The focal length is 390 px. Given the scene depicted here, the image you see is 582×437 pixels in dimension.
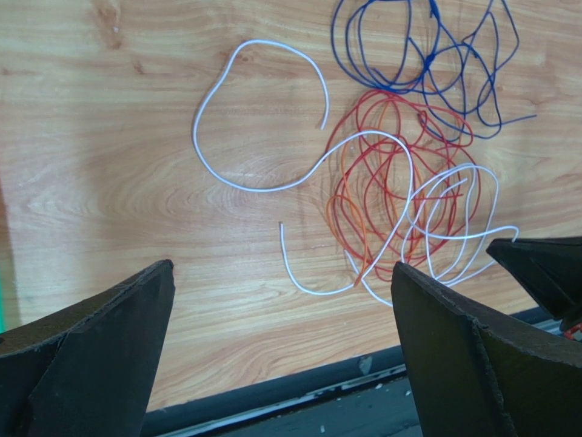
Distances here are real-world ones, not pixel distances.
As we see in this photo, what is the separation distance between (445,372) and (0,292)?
245 mm

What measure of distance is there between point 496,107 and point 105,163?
1.219 feet

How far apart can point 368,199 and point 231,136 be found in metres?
0.139

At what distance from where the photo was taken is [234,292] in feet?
1.051

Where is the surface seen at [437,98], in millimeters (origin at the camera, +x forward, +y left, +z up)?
(375, -138, 114)

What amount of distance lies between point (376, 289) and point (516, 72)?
272mm

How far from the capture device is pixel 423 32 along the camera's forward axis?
0.355 meters

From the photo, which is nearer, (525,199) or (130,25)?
(130,25)

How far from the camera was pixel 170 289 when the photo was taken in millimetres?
144

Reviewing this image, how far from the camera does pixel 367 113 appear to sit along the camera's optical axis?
1.087ft

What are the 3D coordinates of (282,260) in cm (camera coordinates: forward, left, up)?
(33.4, 0.8, -3.6)

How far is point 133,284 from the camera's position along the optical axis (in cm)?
11.3

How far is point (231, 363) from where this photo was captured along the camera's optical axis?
0.330 metres

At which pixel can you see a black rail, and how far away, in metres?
(328, 400), 0.383 metres

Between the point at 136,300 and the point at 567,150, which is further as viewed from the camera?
the point at 567,150

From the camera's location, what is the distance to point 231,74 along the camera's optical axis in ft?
0.949

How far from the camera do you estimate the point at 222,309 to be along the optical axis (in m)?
0.319

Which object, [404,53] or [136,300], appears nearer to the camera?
[136,300]
